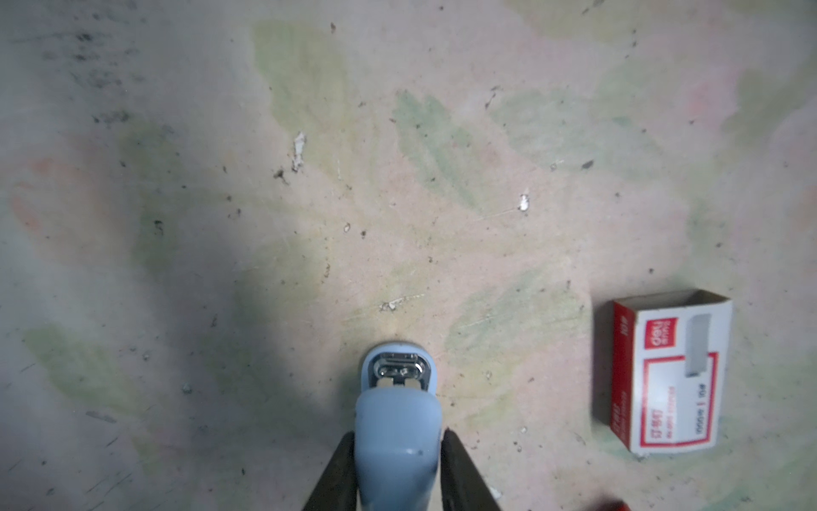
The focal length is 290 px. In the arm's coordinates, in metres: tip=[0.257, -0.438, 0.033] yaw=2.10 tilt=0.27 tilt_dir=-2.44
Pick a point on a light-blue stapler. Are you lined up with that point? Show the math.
Light-blue stapler: pixel (395, 411)
Going straight down, the gripper lands at: (394, 445)
Error right in the picture ≈ 0.000 m
Error up in the picture ≈ 0.016 m
Picture right, in the arm's axes = (cos(yaw), sin(yaw)) = (cos(2.10), sin(2.10)) = (-0.505, 0.863)
Picture up, in the arm's axes = (-sin(yaw), cos(yaw)) = (-0.863, -0.505)
Move = error right × picture right + error up × picture up = 0.000 × (-0.505, 0.863) + 0.016 × (-0.863, -0.505) = (-0.014, -0.008) m
New position = tip + move = (0.257, -0.438) + (-0.014, -0.008) = (0.243, -0.446) m
Length of the move = √((-0.014)² + (-0.008)²) = 0.016 m
Lined up (within 0.02 m)? 0.016 < 0.02, so yes
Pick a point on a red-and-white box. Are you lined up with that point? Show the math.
Red-and-white box: pixel (663, 375)
Going straight down, the gripper lands at: (394, 445)
Error right in the picture ≈ 0.091 m
Error up in the picture ≈ 0.019 m
Picture right, in the arm's axes = (cos(yaw), sin(yaw)) = (cos(2.10), sin(2.10)) = (-0.505, 0.863)
Picture up, in the arm's axes = (-sin(yaw), cos(yaw)) = (-0.863, -0.505)
Move = error right × picture right + error up × picture up = 0.091 × (-0.505, 0.863) + 0.019 × (-0.863, -0.505) = (-0.062, 0.069) m
New position = tip + move = (0.257, -0.438) + (-0.062, 0.069) = (0.195, -0.369) m
Length of the move = √((-0.062)² + 0.069²) = 0.093 m
Lined up (within 0.02 m)? 0.093 ≥ 0.02, so no
